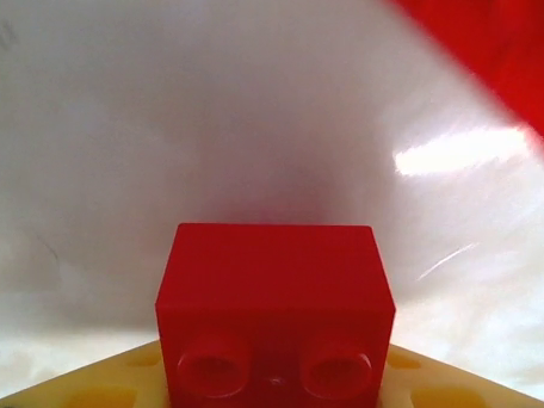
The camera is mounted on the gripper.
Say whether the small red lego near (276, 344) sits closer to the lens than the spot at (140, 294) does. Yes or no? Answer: Yes
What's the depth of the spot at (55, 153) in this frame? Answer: Approx. 0.080 m
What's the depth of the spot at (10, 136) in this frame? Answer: Approx. 0.078 m
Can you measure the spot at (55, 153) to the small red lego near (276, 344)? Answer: Approx. 0.049 m
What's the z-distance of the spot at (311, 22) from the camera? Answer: Approx. 0.072 m
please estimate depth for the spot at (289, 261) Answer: Approx. 0.070 m
